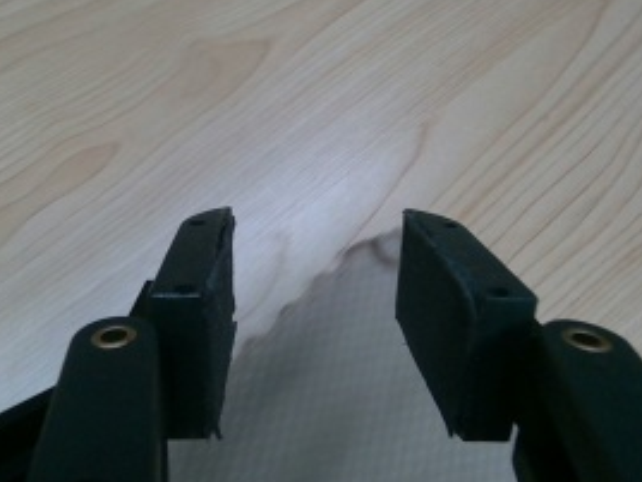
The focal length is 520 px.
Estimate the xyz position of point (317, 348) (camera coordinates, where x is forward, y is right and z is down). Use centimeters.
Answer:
(14.3, -0.1, 2.9)

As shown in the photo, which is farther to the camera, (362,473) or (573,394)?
(362,473)

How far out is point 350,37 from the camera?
0.632 feet

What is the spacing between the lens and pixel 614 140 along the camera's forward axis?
189 millimetres

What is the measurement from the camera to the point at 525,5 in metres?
0.212

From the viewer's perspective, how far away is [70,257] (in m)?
0.143

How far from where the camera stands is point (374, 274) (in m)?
0.155

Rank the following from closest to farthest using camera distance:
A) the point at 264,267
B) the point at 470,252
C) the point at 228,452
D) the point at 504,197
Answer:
the point at 470,252
the point at 228,452
the point at 264,267
the point at 504,197

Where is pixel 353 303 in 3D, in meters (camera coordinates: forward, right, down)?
(0.150, 0.009, 0.018)

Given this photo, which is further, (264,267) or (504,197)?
(504,197)

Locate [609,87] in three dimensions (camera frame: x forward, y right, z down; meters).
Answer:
(0.199, 0.105, -0.056)

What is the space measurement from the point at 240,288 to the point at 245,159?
44mm

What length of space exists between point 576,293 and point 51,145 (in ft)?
0.548

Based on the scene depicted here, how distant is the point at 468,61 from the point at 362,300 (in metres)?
0.103

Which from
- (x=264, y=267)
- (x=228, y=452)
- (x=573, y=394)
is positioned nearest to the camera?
(x=573, y=394)

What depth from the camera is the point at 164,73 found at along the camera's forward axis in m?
0.174

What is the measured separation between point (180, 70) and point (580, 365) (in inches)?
6.06

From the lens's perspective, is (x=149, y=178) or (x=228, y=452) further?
(x=149, y=178)

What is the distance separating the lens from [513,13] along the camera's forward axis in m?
0.209

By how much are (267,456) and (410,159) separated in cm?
10.1

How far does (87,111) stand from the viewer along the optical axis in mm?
163

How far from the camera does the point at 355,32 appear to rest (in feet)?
0.636
